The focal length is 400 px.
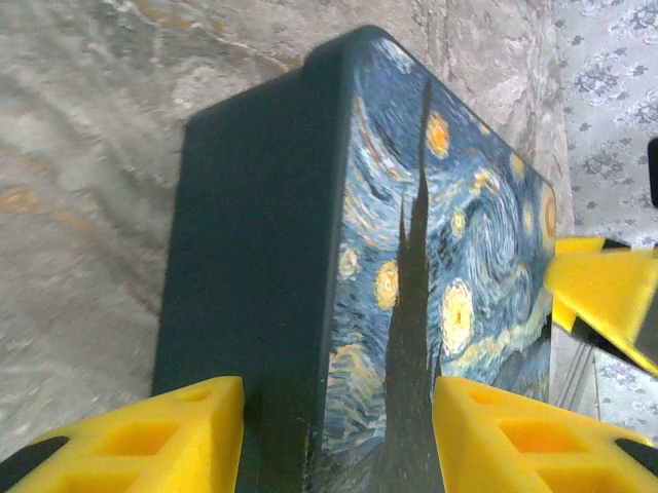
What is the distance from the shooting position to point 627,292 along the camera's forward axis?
15.3cm

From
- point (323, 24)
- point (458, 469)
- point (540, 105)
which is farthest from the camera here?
point (540, 105)

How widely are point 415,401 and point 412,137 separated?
69mm

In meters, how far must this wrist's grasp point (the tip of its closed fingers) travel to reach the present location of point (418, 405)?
0.027

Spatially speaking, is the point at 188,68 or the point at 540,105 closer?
the point at 188,68

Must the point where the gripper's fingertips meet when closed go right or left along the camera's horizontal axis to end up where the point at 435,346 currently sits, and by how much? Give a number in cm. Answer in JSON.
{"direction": "right", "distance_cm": 2.7}

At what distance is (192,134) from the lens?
133 mm

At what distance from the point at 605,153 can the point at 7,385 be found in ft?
2.236

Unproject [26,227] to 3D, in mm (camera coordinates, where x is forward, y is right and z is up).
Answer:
(106, -82, 5)

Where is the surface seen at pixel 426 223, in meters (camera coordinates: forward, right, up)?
(0.110, 0.025, 0.006)

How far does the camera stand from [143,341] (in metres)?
0.128

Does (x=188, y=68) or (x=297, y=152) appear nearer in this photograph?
(x=297, y=152)

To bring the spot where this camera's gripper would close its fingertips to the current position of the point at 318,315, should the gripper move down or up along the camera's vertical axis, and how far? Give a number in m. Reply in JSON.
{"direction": "up", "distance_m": 0.021}

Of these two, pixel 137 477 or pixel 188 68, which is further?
pixel 188 68

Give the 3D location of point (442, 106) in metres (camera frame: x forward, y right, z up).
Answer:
(0.117, 0.032, 0.041)

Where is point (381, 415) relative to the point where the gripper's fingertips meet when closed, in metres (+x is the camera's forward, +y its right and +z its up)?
(0.001, 0.010, -0.004)

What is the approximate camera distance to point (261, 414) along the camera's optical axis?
0.089m

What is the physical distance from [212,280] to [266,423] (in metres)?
0.043

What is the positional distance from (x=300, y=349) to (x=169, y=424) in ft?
0.091

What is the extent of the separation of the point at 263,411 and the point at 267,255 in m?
0.035

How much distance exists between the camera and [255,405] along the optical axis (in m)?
0.091

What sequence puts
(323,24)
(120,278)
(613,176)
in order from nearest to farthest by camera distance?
(120,278) < (323,24) < (613,176)

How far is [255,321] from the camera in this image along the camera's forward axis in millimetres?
96

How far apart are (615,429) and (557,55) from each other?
22.66 inches

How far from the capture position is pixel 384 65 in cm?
9.5

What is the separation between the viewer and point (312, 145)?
91mm

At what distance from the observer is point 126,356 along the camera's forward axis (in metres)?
0.124
